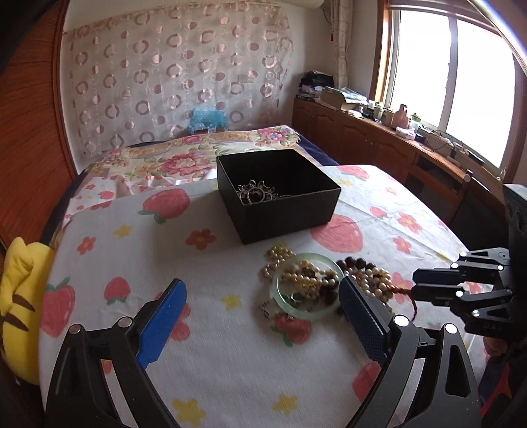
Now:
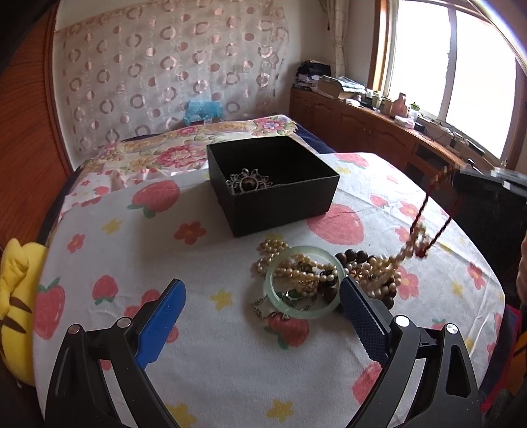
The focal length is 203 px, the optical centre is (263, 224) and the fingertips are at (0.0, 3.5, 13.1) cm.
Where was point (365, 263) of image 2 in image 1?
[364, 269]
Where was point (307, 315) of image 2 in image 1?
[310, 316]
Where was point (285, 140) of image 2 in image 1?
[291, 154]
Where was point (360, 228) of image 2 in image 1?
[359, 238]
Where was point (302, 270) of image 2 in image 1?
[306, 275]
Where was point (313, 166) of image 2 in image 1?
[317, 179]
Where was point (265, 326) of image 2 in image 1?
[272, 325]
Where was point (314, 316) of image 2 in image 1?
[316, 317]
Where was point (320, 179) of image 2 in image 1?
[323, 192]
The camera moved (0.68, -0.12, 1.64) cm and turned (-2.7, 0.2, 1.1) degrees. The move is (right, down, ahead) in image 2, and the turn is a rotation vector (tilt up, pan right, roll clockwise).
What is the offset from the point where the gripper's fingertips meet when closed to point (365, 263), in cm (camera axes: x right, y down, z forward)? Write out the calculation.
Match in image 1: (364, 269)
Lens distortion: too large to triangulate
Depth ≈ 18.4 cm
Right of the camera ≈ 10.3 cm
Down from the camera ≈ 4.0 cm
Offset = (right, down, depth) - fingertips = (10.3, 4.0, 18.4) - (0.0, 3.5, 13.1) = (10.3, 0.5, 5.3) cm
Is that point where the fingertips would close? no
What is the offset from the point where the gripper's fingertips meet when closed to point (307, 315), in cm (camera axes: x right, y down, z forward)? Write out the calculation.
Match in image 1: (310, 316)
Lens distortion: small
With the camera's turn undone = (310, 316) rotated by (2.7, -0.2, -1.1) degrees = (310, 304)
Disparity in y = 304 - 315 = -11 px
Pixels from centre = 304 - 224 = 80 px
Depth = (focal length × move down - pixels from centre × move ahead) / disparity = (203 × (-0.12) - 80 × 1.64) / (-11) = (-24.36 - 131.2) / (-11) = -155.56 / (-11) = 14.1 cm
Right of the camera ≈ 3.4 cm
Down from the camera ≈ 7.0 cm
Offset = (right, down, depth) - fingertips = (3.4, 7.0, 14.1) - (0.0, 3.5, 13.1) = (3.4, 3.5, 1.0) cm
Is that point where the fingertips would close? no
